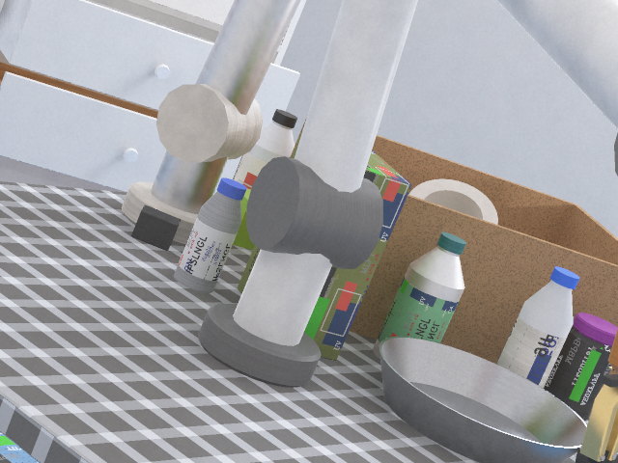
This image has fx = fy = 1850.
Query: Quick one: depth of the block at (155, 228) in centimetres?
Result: 210 centimeters
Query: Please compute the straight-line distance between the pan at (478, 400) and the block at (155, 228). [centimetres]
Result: 41 centimeters
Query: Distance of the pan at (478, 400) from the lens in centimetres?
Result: 202 centimeters
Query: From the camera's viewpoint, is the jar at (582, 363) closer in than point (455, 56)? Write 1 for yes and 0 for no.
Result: 1
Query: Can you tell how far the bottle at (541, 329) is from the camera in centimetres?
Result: 203 centimeters
